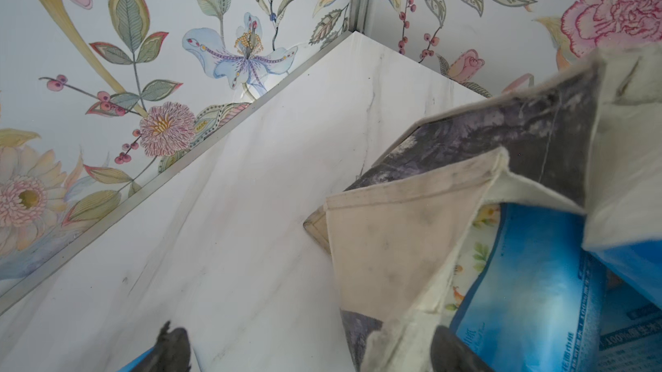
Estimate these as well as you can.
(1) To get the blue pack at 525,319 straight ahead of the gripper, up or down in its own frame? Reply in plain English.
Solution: Shift down.
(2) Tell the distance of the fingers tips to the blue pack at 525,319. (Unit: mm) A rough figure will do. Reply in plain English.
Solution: Something like 140 millimetres.
